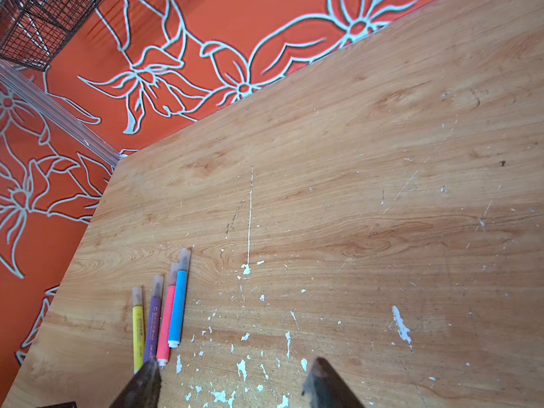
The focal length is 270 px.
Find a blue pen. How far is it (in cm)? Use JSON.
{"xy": [179, 303], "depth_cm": 37.2}
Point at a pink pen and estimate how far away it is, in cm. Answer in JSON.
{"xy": [163, 350], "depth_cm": 34.6}
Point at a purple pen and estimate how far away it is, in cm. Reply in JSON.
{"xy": [153, 322], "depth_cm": 38.4}
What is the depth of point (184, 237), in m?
0.453
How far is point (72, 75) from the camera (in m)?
0.647
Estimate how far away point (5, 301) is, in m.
0.611
